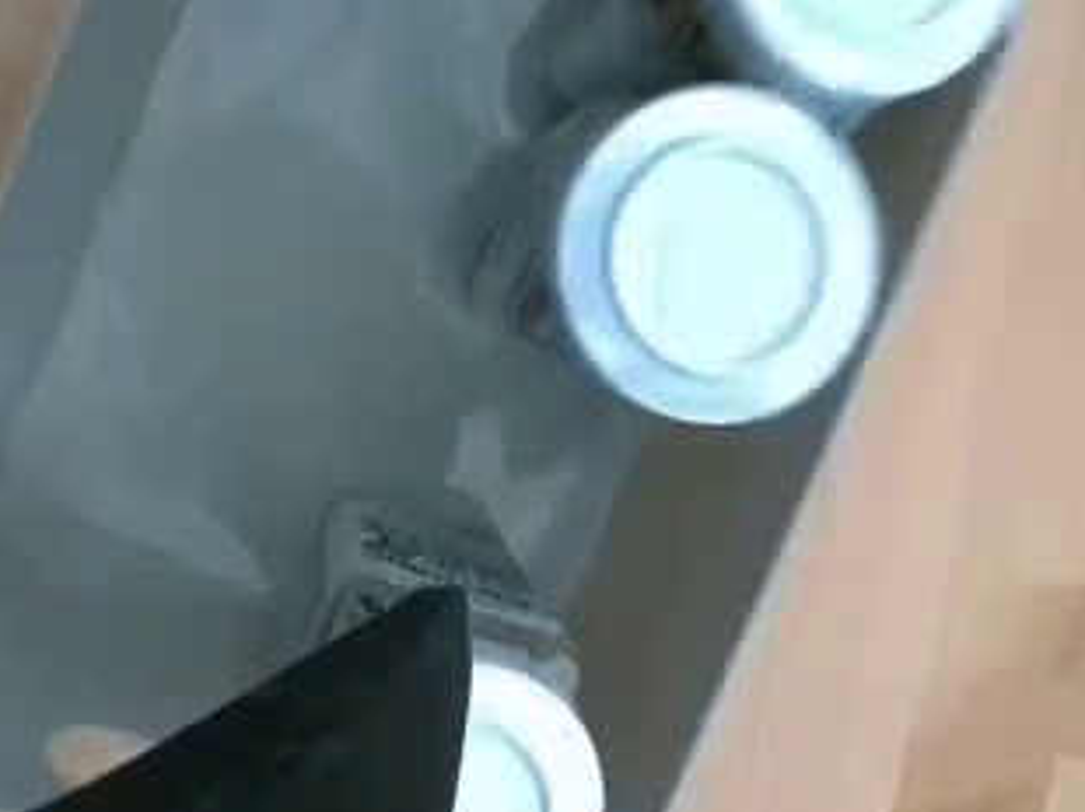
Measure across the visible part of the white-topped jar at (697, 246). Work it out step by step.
True span ≈ 4.4 cm
Edge pixels: (614, 390), (783, 100)
Apparent span = sqrt((783 - 614)^2 + (390 - 100)^2) = 336 px
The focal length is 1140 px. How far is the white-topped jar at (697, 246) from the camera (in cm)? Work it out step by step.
Distance from the camera = focal length * true span / apparent span = 1140 * 4.4 / 336 = 14.9 cm
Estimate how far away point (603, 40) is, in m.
0.190
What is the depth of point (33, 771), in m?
0.177
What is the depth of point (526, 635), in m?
0.177
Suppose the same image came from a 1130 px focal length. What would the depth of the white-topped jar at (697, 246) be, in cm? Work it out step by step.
Distance from the camera = focal length * true span / apparent span = 1130 * 4.4 / 336 = 14.8 cm
